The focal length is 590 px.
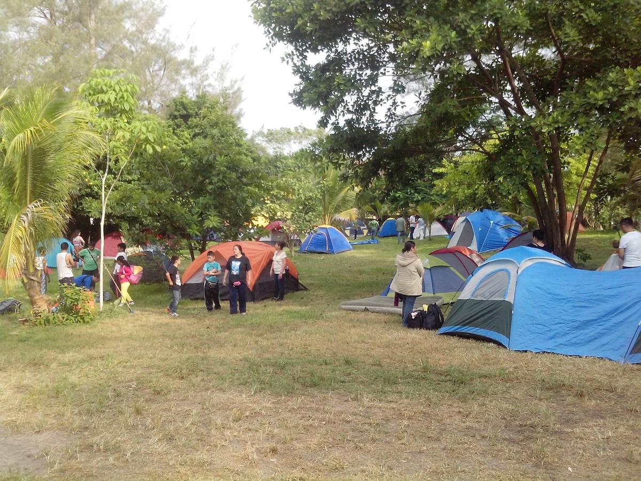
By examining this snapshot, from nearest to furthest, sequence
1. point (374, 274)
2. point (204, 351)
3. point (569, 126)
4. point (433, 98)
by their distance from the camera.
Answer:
point (204, 351), point (569, 126), point (433, 98), point (374, 274)

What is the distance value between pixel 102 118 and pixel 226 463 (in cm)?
854

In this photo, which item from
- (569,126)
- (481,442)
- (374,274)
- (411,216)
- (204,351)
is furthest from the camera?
(411,216)

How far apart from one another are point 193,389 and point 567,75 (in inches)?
403

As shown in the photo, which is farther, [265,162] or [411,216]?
[411,216]

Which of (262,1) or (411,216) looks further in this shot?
(411,216)

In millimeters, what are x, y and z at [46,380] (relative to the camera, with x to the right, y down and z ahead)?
(-3190, 1631, 6883)

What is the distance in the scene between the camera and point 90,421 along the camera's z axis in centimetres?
552

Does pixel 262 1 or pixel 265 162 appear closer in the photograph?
pixel 262 1

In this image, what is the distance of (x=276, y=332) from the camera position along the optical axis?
9680 millimetres

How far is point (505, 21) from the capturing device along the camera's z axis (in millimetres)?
9922

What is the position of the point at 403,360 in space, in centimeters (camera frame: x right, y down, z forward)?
(107, 155, 764)

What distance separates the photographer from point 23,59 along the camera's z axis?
82.8 feet

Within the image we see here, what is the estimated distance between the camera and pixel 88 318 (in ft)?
35.3

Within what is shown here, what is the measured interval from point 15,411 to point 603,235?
2689cm

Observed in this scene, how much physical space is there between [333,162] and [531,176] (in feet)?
14.4

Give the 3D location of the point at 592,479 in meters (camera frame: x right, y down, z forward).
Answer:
(1.91, 1.68, 4.16)

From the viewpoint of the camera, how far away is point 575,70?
12219mm

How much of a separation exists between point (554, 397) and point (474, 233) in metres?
18.0

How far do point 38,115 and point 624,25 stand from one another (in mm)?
10216

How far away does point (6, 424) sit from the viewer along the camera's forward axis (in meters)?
5.52

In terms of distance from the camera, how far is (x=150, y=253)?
14.3 metres

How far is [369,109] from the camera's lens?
501 inches
